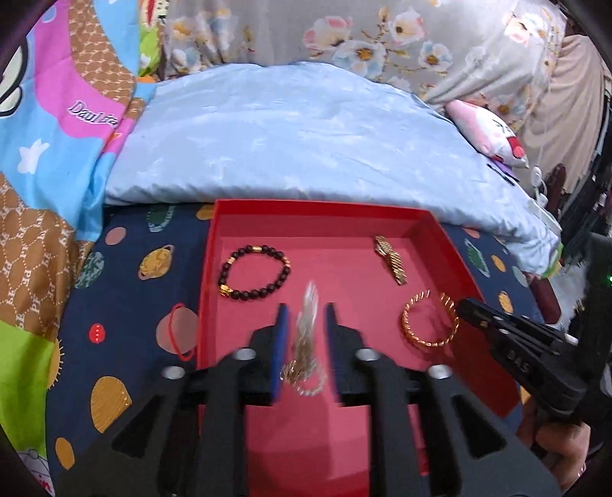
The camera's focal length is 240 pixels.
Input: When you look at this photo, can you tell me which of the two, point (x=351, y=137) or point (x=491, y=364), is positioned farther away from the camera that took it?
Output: point (x=351, y=137)
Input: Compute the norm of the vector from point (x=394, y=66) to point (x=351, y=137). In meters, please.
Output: 0.737 meters
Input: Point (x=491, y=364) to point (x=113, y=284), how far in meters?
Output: 0.375 meters
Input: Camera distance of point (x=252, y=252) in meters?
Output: 0.227 meters
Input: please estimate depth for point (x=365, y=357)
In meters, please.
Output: 0.071 meters
